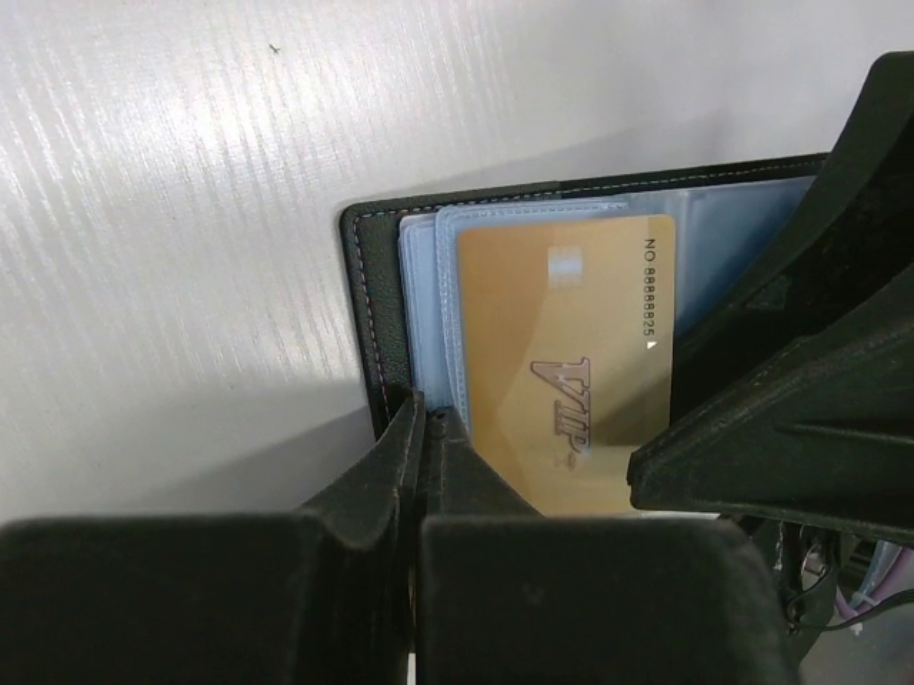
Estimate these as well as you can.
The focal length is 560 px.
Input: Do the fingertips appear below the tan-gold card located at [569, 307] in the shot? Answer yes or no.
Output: Yes.
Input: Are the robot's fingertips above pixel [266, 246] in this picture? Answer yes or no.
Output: No.
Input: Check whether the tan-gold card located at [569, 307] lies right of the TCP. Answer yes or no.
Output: Yes.
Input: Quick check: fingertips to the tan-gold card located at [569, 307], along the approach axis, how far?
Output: Approx. 1.5 cm.
